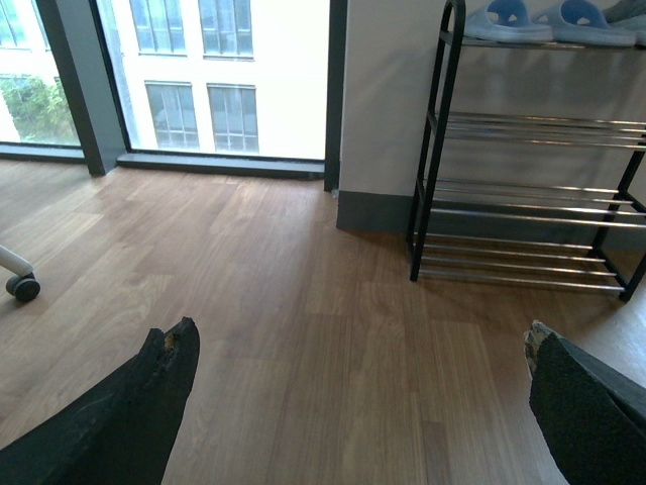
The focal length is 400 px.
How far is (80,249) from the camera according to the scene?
1.03m

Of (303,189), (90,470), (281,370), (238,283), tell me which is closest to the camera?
(90,470)

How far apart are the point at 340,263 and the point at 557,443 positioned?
0.94 m

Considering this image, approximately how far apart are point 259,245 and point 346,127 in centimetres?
38.3

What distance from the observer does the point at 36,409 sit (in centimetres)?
65.6

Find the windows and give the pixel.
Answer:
(217, 71)

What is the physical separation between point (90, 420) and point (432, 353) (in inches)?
30.21

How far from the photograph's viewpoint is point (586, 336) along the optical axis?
806 mm

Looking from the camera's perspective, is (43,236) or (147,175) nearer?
(43,236)

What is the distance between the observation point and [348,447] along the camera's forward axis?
24.12 inches

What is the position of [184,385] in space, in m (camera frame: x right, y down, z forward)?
(-0.031, 0.031, 0.090)

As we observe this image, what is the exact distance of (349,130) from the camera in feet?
3.41

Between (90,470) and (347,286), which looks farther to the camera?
(347,286)

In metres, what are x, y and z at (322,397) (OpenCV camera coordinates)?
(-0.001, 0.253, 0.684)

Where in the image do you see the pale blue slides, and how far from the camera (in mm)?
[550,20], 706 mm

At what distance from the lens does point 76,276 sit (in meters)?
0.93

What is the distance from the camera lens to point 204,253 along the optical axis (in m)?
1.04

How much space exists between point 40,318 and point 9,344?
0.07 metres

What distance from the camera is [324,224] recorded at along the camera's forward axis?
120.8 centimetres
